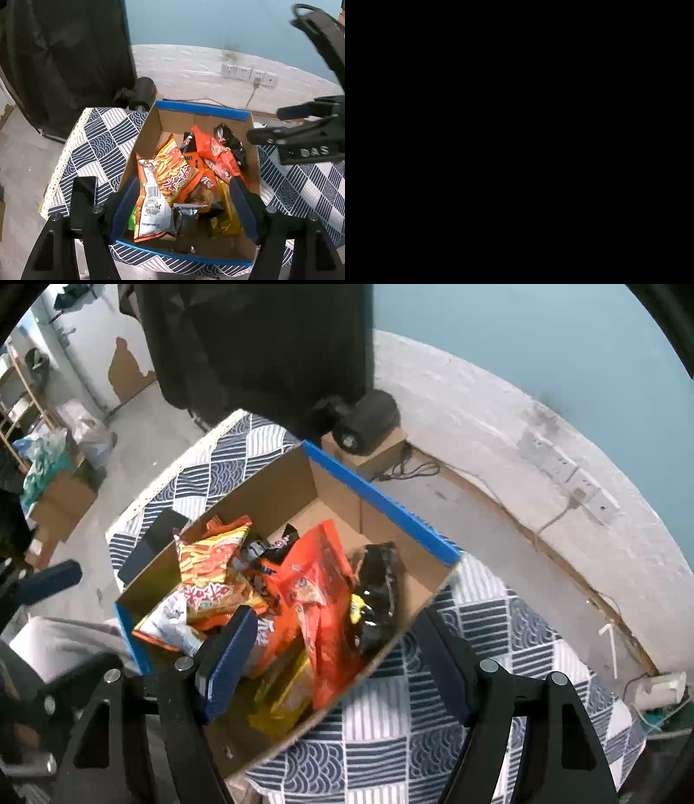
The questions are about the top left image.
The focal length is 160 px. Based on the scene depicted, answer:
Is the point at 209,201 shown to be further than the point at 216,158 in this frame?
No

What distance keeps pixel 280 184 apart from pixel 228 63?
0.666 meters

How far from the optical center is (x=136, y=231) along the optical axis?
0.201 m

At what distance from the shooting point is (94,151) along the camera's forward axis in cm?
41.7

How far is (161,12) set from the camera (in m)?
0.569

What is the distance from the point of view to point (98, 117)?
477 mm

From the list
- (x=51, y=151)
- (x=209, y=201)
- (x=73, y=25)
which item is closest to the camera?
(x=209, y=201)

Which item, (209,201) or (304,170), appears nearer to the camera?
(209,201)

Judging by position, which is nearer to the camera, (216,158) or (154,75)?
(216,158)

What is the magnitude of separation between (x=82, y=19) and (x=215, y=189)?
2.081 feet

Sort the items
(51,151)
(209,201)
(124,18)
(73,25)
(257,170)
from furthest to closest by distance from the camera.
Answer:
(51,151) > (124,18) > (73,25) > (257,170) > (209,201)

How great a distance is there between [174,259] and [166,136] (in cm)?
31.0

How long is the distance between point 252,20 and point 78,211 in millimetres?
964

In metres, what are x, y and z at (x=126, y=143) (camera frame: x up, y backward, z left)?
(-0.011, -0.429, 0.127)

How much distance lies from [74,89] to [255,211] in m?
0.601

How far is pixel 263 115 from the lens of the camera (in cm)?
93.9

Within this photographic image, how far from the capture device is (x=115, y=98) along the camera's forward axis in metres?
0.748

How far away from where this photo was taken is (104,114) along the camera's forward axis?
48.3 centimetres

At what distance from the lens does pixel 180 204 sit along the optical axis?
0.210m

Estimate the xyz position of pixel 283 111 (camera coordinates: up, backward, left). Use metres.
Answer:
(0.039, -0.178, -0.155)

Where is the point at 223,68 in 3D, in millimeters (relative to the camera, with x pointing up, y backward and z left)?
(391, -758, -274)

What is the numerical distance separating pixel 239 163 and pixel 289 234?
0.239m

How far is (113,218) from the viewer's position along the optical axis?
7.7 cm
